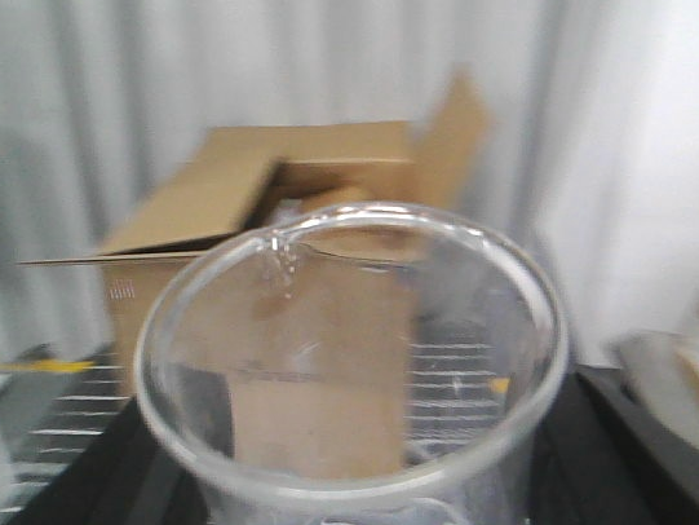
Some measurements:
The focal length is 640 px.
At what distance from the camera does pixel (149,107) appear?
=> Approximately 149.2 centimetres
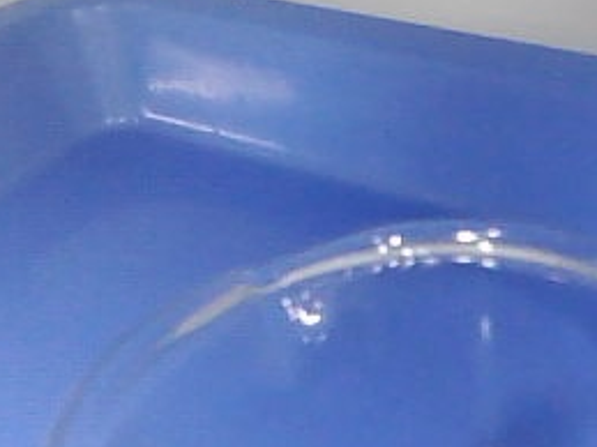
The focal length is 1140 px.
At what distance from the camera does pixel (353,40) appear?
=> Approximately 25.9 centimetres
